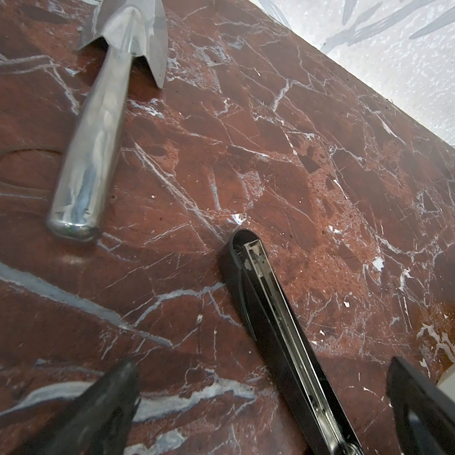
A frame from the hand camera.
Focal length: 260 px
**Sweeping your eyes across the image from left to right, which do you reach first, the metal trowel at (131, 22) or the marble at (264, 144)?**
the metal trowel

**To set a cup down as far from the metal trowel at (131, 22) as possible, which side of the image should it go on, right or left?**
right

